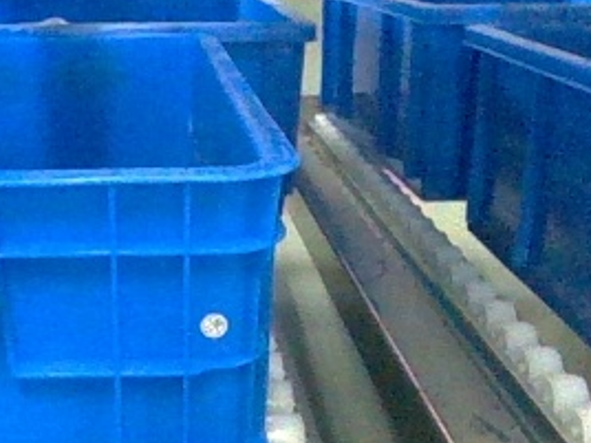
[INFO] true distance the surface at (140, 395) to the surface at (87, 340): 0.031 m.
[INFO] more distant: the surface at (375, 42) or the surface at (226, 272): The surface at (375, 42).
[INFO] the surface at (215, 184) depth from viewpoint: 0.306 m.
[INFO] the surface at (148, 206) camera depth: 0.304 m.
